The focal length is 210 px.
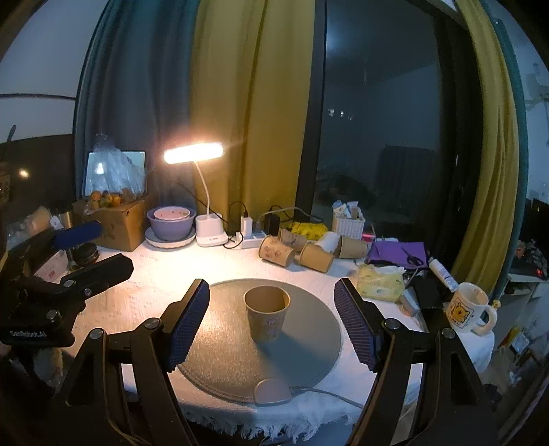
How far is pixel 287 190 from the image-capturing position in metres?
0.71

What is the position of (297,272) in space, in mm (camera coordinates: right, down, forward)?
(66, 128, 547)

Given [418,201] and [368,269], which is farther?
[418,201]

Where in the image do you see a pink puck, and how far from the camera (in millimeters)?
[273, 391], 221 millimeters

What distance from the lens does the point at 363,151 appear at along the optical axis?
77.1 cm

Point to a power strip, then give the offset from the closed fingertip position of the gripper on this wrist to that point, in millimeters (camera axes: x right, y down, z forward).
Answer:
(252,240), offset (-64, 15, 530)

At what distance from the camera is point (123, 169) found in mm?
548

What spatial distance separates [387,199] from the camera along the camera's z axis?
870 millimetres

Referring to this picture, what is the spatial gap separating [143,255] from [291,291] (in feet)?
1.40

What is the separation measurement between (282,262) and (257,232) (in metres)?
0.19

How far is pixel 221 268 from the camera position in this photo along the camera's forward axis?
0.54m

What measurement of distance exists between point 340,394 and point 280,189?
606 mm

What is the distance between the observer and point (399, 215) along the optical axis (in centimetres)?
90.9

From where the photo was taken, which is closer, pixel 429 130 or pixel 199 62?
pixel 199 62

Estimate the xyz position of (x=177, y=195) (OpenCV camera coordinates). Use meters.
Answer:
(-0.339, -0.101, 0.693)

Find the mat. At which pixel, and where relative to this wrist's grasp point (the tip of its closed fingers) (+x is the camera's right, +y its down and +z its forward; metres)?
(223, 357), offset (-0.078, 0.175, 0.149)

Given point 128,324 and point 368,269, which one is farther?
point 368,269

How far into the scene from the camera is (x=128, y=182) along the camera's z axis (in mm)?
564

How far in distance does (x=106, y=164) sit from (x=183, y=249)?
393 mm

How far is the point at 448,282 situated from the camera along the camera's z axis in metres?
0.39

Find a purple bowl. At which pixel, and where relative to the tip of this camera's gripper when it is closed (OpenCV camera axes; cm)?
[170, 224], offset (-30.2, -3.5, 44.3)
